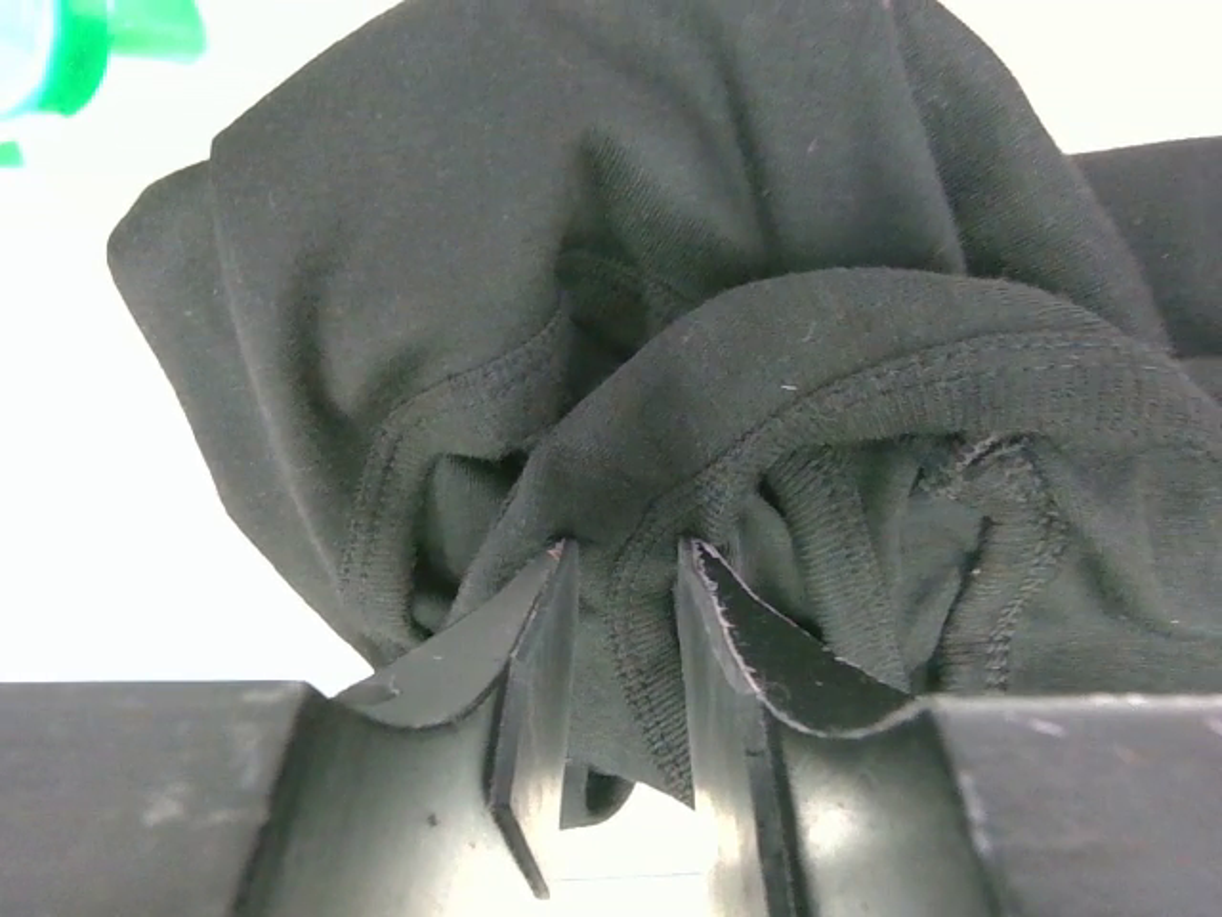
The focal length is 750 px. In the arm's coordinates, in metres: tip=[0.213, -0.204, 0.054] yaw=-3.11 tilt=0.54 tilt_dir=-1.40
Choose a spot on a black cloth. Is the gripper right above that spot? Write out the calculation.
Black cloth: pixel (625, 277)
Spot straight below the gripper: (625, 555)
Error right in the picture ≈ 0.000 m
Error up in the picture ≈ 0.054 m
Picture right, in the arm's axes = (cos(yaw), sin(yaw)) = (cos(-3.11), sin(-3.11)) = (-1.000, -0.032)
Picture up, in the arm's axes = (-sin(yaw), cos(yaw)) = (0.032, -1.000)
Move = error right * picture right + error up * picture up = 0.000 * (-1.000, -0.032) + 0.054 * (0.032, -1.000) = (0.002, -0.054) m
Goal = tip + move = (0.213, -0.204) + (0.002, -0.054) = (0.215, -0.258) m
Distance to move = sqrt(0.002^2 + (-0.054)^2) = 0.054 m
Lined up (within 0.02 m)? 0.054 >= 0.02, so no
